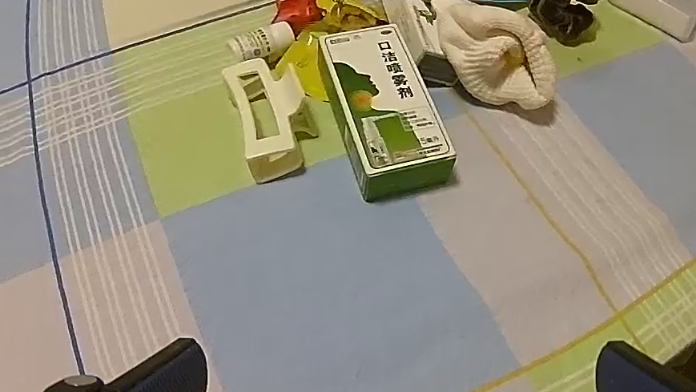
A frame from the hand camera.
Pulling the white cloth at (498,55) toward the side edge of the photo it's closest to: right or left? Right
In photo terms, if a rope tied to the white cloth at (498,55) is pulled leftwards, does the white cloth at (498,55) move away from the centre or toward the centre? Toward the centre
